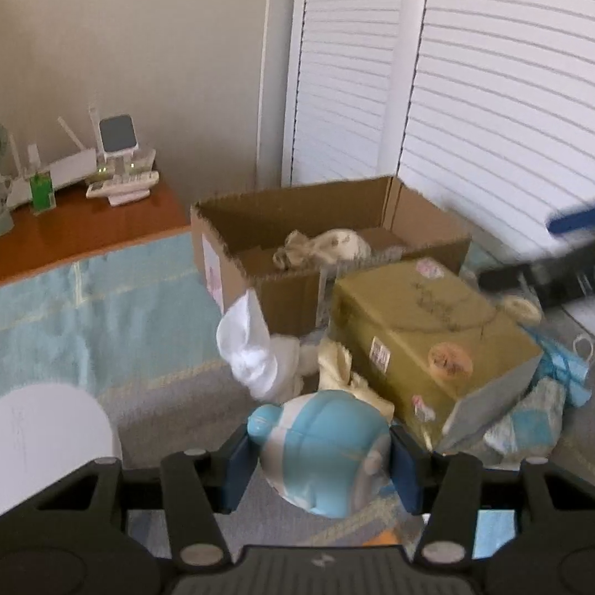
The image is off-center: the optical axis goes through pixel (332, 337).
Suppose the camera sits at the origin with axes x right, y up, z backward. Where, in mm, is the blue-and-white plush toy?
[0, -32, -120]
